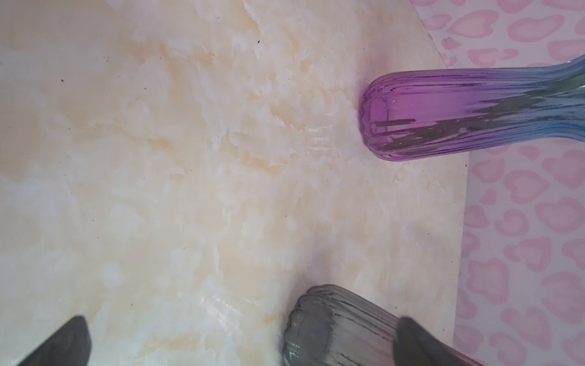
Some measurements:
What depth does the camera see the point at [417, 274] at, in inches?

Roughly 22.6 in.

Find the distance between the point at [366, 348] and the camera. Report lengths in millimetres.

Roughly 273 mm.

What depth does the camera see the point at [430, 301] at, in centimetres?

Roughly 63.2 cm.

